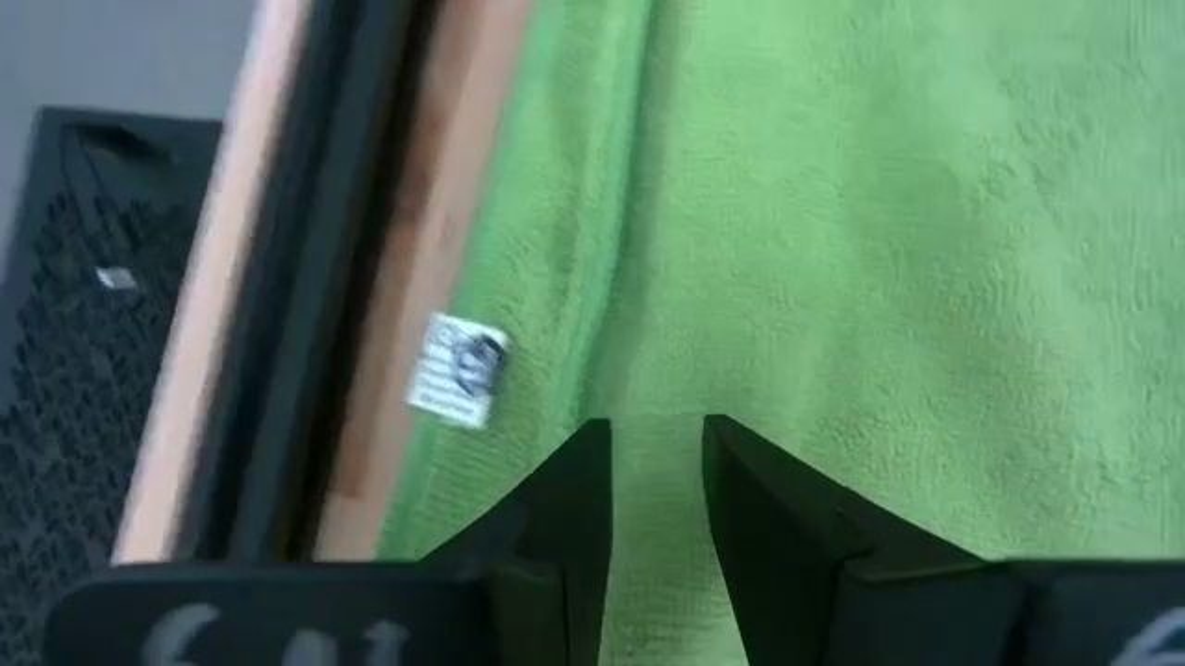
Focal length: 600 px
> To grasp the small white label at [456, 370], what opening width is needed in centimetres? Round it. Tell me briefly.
It's about 2 centimetres across.
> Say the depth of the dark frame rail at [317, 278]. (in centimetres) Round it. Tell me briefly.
12 centimetres.
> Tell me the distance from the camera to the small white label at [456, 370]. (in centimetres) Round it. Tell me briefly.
Around 13 centimetres.
